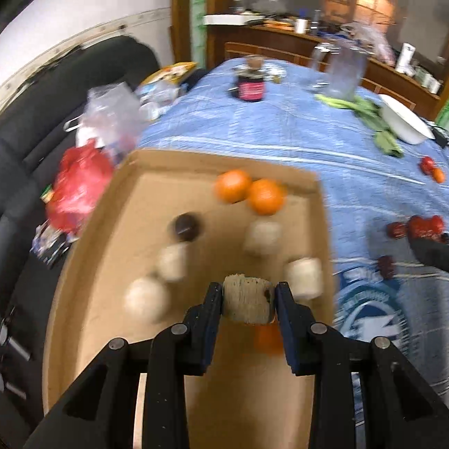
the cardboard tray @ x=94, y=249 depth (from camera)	0.15 meters
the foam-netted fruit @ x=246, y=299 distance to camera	0.11 meters
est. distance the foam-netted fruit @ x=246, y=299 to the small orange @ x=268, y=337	0.05 meters
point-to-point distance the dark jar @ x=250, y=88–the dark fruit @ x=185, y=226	0.29 meters
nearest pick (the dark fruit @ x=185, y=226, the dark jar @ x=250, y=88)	the dark fruit
